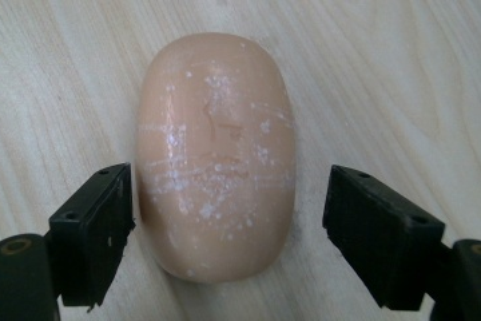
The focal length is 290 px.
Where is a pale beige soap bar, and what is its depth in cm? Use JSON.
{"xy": [215, 163], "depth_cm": 9.4}
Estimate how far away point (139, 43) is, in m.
0.127
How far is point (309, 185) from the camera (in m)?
0.125
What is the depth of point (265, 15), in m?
0.131
